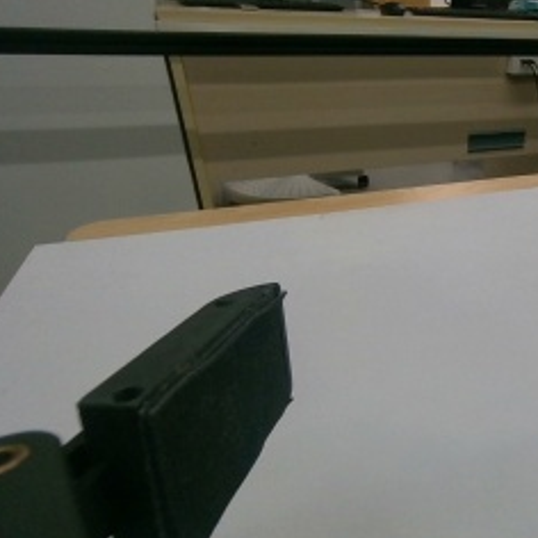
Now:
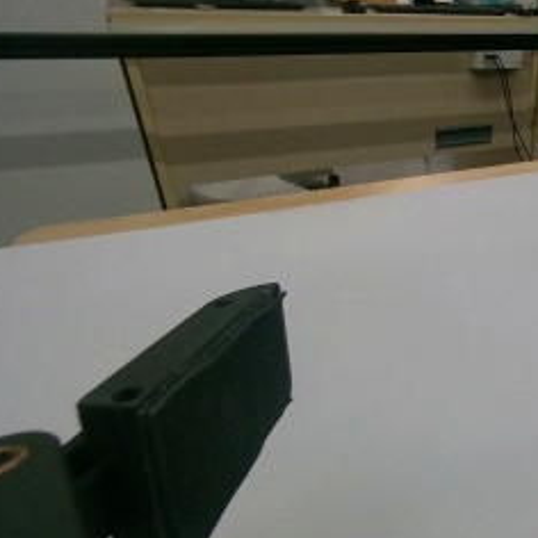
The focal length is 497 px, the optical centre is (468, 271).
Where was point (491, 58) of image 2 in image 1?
[527, 63]
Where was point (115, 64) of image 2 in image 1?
[160, 62]
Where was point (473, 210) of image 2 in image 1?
[523, 220]
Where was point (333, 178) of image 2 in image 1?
[363, 179]
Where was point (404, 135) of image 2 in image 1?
[437, 139]
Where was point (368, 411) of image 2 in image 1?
[432, 433]
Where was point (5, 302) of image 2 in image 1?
[60, 298]
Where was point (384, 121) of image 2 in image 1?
[417, 124]
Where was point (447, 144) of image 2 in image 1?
[480, 149]
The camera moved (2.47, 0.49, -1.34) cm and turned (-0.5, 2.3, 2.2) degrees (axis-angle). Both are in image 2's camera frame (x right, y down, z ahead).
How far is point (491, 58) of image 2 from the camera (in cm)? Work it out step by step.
In image 1: (527, 63)
Lens distortion: small
With the camera's turn undone = (527, 63) rotated by (0.5, -2.3, -2.2) degrees = (499, 57)
Parallax in x = 499 - 491 = 8 px, too small to triangulate
Depth ≈ 153.5 cm
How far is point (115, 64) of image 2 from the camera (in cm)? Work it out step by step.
In image 1: (160, 62)
Lens distortion: small
With the camera's turn undone = (160, 62) rotated by (0.5, -2.3, -2.2) degrees = (122, 64)
Parallax in x = 122 - 115 = 7 px, too small to triangulate
Depth ≈ 111.0 cm
